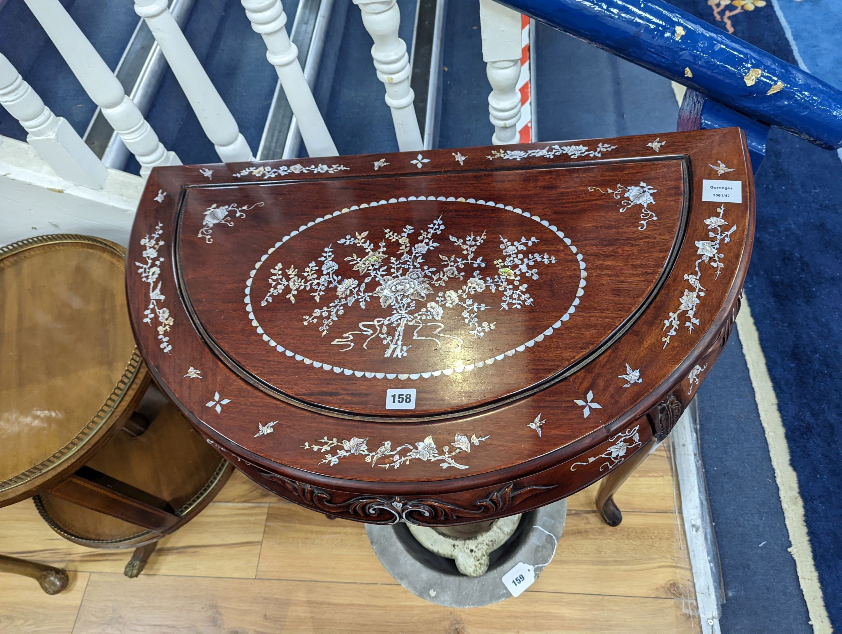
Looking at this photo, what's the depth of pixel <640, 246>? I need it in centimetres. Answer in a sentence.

The camera is 102.3 cm from pixel <640, 246>.

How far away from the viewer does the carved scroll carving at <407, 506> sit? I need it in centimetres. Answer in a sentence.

It's 92.2 cm away.

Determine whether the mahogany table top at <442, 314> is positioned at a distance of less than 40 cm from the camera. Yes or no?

no

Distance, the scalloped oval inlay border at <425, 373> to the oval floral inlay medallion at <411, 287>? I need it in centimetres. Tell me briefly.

14.8 cm

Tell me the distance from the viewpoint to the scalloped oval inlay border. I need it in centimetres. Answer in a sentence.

That's 96.2 cm.

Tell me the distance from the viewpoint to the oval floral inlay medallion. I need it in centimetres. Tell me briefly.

Maybe 105.5 cm.

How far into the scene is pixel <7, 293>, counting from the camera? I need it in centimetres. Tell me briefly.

Roughly 143.5 cm.

